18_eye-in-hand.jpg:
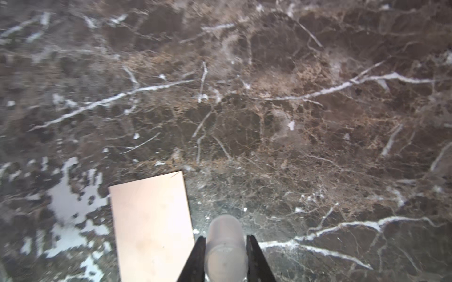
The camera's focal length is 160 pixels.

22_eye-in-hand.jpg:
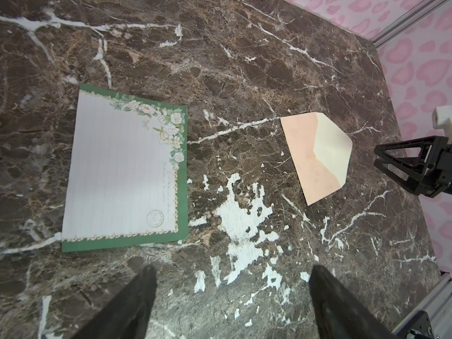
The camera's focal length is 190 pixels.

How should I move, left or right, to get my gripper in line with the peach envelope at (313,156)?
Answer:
Right.
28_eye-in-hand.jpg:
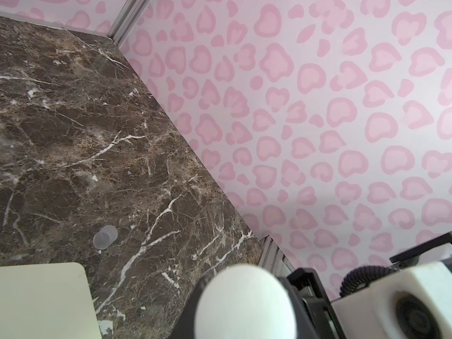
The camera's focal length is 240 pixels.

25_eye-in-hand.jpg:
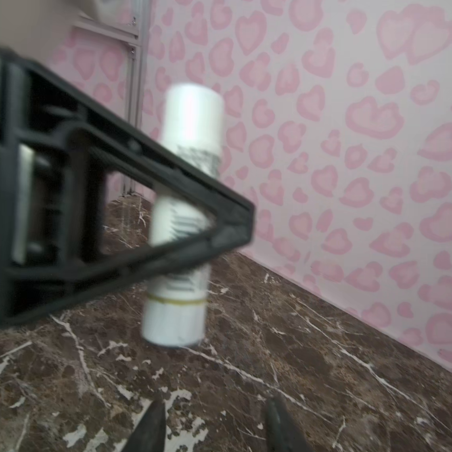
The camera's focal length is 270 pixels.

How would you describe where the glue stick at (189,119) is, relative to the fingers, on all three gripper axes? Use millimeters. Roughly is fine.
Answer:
Left by 8 mm, then up by 80 mm, then forward by 43 mm.
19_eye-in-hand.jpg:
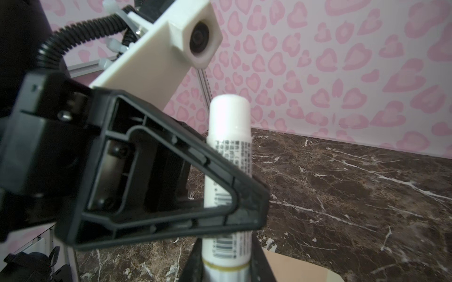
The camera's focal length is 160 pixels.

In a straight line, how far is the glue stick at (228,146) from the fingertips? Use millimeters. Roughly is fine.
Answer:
Around 53 mm.
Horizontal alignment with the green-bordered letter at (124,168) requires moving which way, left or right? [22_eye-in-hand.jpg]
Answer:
Left.
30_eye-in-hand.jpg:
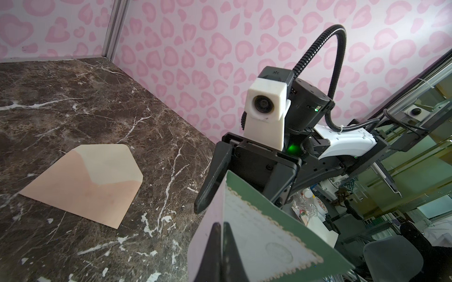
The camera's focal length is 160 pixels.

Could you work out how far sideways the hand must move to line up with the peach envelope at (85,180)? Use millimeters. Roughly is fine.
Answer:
Left by 274 mm.
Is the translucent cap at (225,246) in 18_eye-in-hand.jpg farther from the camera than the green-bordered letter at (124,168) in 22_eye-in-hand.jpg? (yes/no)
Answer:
No.
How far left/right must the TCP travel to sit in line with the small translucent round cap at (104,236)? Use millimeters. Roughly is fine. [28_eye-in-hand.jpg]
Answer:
Left by 197 mm.
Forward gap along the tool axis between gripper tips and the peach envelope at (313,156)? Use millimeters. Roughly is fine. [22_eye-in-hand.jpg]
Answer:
Around 291 mm.
